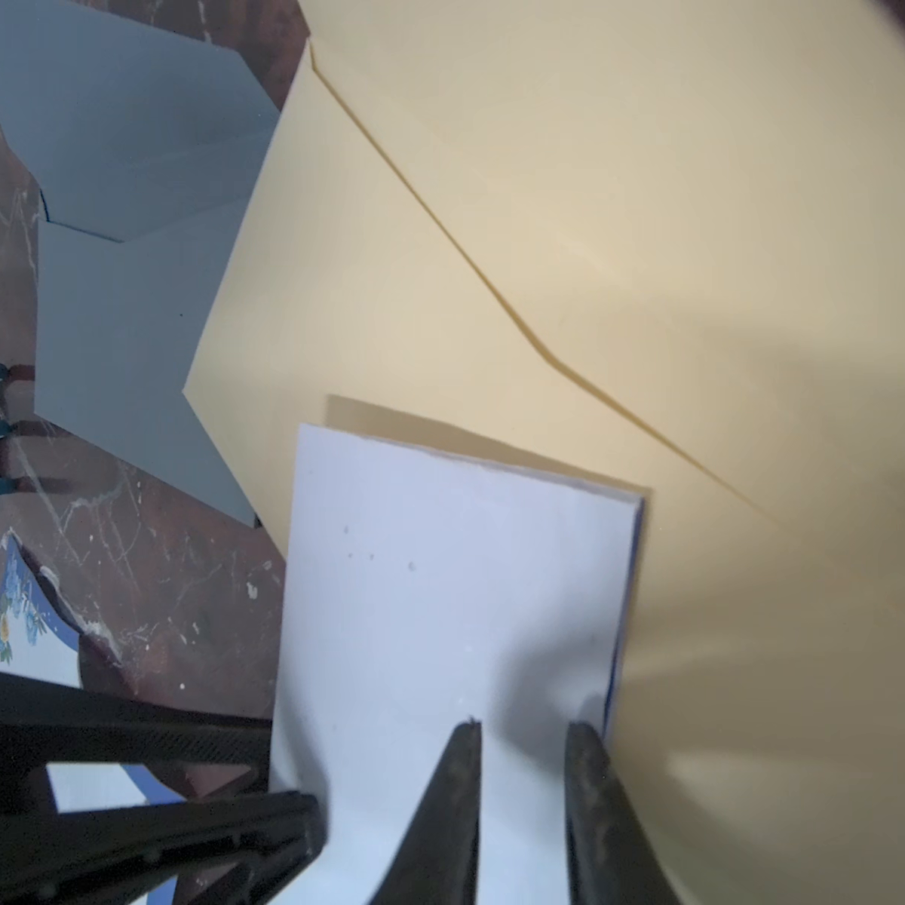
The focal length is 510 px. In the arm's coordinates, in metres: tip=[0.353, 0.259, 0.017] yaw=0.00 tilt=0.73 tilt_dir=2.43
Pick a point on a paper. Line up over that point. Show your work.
Paper: at (438, 587)
Spot straight below the gripper: (529, 740)
Offset right in the image ≈ -0.020 m
Offset up in the image ≈ 0.025 m
Image right, in the arm's axes = (cos(yaw), sin(yaw)) = (cos(0.00), sin(0.00)) = (1.000, 0.000)
Image up, in the arm's axes = (-sin(yaw), cos(yaw)) = (0.000, 1.000)
Move = offset right × image right + offset up × image up = -0.020 × (1.000, 0.000) + 0.025 × (0.000, 1.000) = (-0.020, 0.025) m
Target = tip + move = (0.353, 0.259) + (-0.020, 0.025) = (0.333, 0.284) m
Distance to move = √((-0.020)² + 0.025²) = 0.032 m
Already lined up (within 0.02 m)? 0.032 ≥ 0.02, so no
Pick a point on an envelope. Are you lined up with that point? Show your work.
Envelope: at (673, 274)
Spot straight below the gripper: (529, 740)
Offset right in the image ≈ 0.026 m
Offset up in the image ≈ 0.079 m
Image right, in the arm's axes = (cos(yaw), sin(yaw)) = (cos(0.00), sin(0.00)) = (1.000, 0.000)
Image up, in the arm's axes = (-sin(yaw), cos(yaw)) = (0.000, 1.000)
Move = offset right × image right + offset up × image up = 0.026 × (1.000, 0.000) + 0.079 × (0.000, 1.000) = (0.026, 0.079) m
Target = tip + move = (0.353, 0.259) + (0.026, 0.079) = (0.379, 0.338) m
Distance to move = √(0.026² + 0.079²) = 0.083 m
Lined up (within 0.02 m)? 0.083 ≥ 0.02, so no
